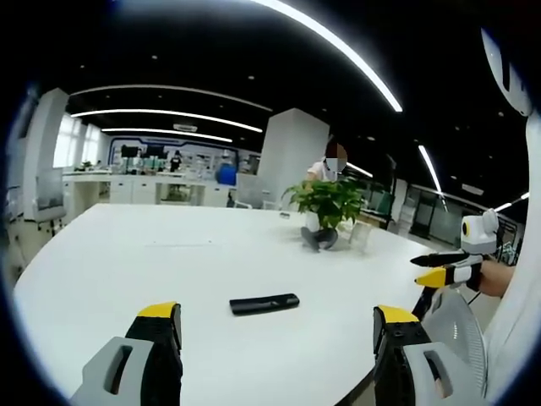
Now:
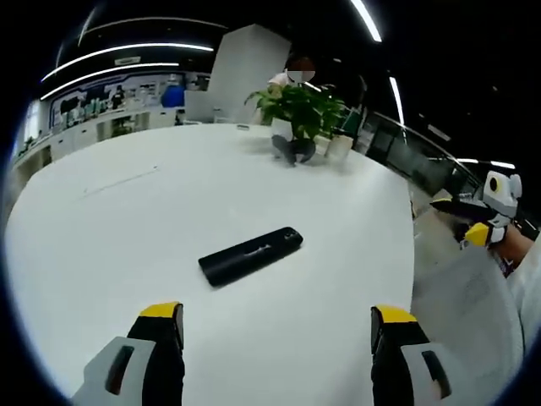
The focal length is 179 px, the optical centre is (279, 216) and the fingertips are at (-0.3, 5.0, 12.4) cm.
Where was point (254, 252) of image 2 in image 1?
[265, 303]
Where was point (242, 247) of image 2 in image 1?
[259, 299]
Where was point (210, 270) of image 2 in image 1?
[235, 307]
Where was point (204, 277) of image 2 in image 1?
[230, 311]
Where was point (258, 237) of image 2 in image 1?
[271, 296]
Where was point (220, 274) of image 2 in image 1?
[240, 310]
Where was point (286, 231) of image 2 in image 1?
[290, 296]
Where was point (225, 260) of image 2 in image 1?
[246, 304]
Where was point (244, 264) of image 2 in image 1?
[257, 308]
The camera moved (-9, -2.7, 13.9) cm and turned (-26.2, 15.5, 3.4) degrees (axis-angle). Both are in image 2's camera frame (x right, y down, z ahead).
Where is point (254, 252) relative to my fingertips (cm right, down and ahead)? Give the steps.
Match in image 1: (265, 303)
Lens distortion: small
With the camera's turn undone = (265, 303) rotated by (26.2, -15.5, -3.4) degrees = (220, 219)
Disparity in x = 220 - 254 = -34 px
Pixels from centre = 220 - 279 = -59 px
Depth = (focal length · move right - pixels from centre · move ahead) / disparity = (179 · (-9) - (-59) · 13.9) / (-34) = (-1611 - (-820.1)) / (-34) = -790.9 / (-34) = 23.3 cm
Right of the camera = (x - centre x) · depth / focal length = (254 - 279) · 23.3 / 179 = -3.3 cm
Down from the camera = (y - centre y) · depth / focal length = (252 - 216) · 23.3 / 179 = 4.7 cm
From the fingertips = (right, down, depth) - fingertips = (-3.3, 4.7, 23.3) - (-0.3, 5.0, 12.4) = (-3.0, -0.3, 10.9) cm
Is that point where the fingertips would close? no
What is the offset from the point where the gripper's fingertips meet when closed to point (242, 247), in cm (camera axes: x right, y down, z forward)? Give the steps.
Match in image 1: (259, 299)
Lens distortion: too large to triangulate
Depth by eye ≈ 23.4 cm
Right of the camera ≈ -5.0 cm
Down from the camera ≈ 4.1 cm
From the fingertips = (right, down, depth) - fingertips = (-5.0, 4.1, 23.4) - (-0.3, 5.0, 12.4) = (-4.7, -0.9, 11.0) cm
Is that point where the fingertips would close? no
